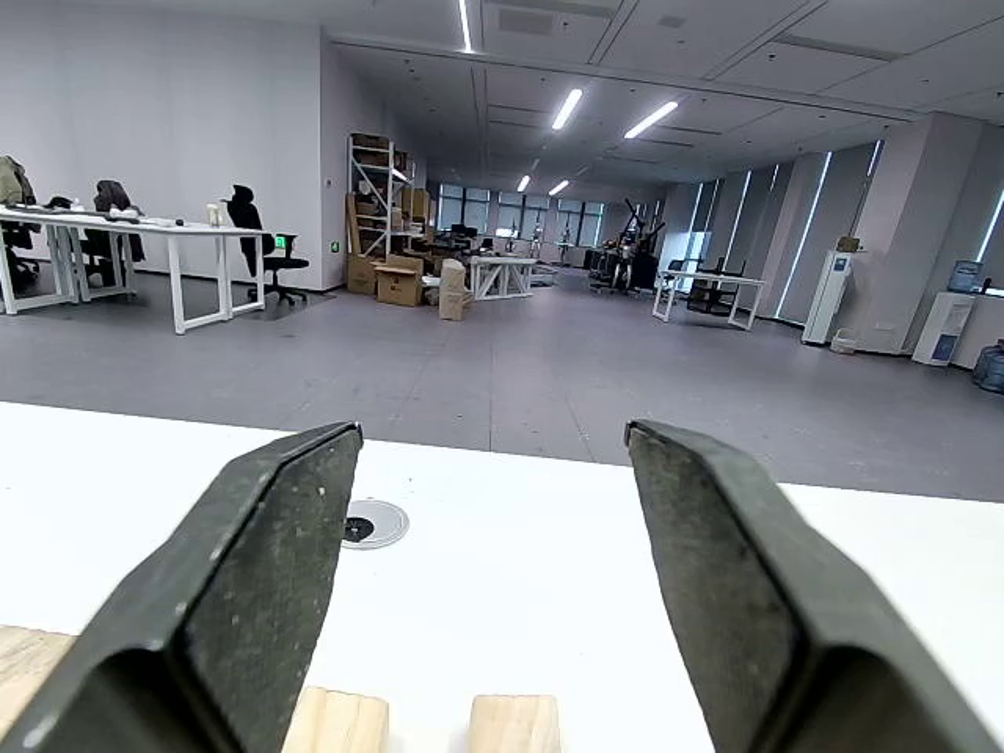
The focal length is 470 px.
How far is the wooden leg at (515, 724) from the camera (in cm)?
19.2
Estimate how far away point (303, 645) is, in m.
0.075
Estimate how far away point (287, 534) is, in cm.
7.1
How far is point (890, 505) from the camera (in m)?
0.445
